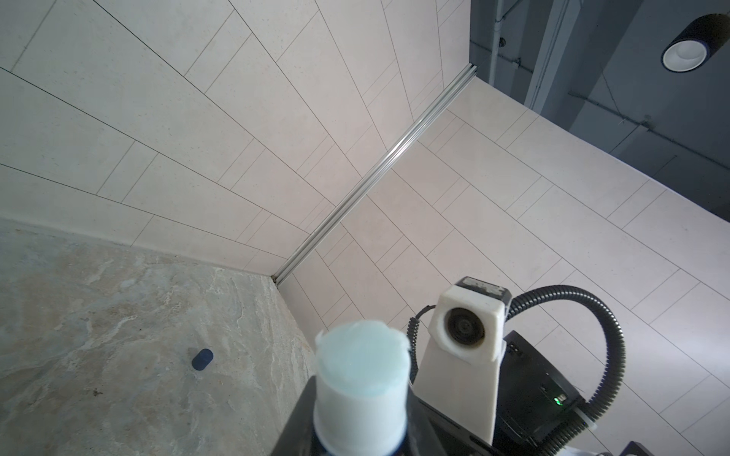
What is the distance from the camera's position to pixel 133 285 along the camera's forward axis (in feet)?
1.553

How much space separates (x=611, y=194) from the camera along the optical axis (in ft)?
2.127

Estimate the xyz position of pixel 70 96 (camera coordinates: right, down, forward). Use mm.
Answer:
(-404, -198, 367)

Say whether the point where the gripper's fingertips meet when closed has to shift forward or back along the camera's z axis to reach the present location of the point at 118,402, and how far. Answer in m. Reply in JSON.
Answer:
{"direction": "forward", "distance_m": 0.242}

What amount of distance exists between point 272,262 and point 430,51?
0.775 m

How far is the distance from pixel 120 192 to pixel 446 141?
0.861 metres

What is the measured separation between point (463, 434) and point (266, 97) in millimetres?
596

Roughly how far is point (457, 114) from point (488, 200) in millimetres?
306

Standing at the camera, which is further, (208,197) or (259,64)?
(208,197)

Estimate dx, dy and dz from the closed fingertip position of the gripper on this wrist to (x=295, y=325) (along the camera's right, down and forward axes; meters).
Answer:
(-0.177, 0.193, 0.707)

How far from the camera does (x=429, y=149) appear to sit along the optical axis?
85.8 cm

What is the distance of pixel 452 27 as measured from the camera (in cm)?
69.4

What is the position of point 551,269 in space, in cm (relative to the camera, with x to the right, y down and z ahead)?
(51.6, 6.6, 65.9)

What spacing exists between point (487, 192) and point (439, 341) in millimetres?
727

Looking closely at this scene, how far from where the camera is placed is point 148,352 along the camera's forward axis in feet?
1.341

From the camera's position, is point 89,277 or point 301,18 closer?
point 89,277

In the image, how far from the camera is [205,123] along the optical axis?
1.630ft

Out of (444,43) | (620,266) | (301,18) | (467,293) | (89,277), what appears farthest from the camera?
(444,43)

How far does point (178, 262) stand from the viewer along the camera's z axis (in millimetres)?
609

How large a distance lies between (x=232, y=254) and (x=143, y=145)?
35.9 centimetres

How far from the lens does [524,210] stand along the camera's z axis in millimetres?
714

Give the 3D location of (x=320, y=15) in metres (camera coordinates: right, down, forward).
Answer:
(-0.061, -0.409, 0.489)

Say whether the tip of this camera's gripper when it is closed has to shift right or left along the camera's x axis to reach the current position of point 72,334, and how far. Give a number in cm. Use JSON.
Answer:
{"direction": "left", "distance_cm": 38.4}

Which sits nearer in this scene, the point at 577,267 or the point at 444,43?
the point at 577,267

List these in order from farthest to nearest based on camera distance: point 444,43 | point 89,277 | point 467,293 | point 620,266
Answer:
point 444,43, point 620,266, point 89,277, point 467,293

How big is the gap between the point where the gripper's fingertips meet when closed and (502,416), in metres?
0.163

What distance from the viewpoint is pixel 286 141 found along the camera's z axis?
2.041 ft
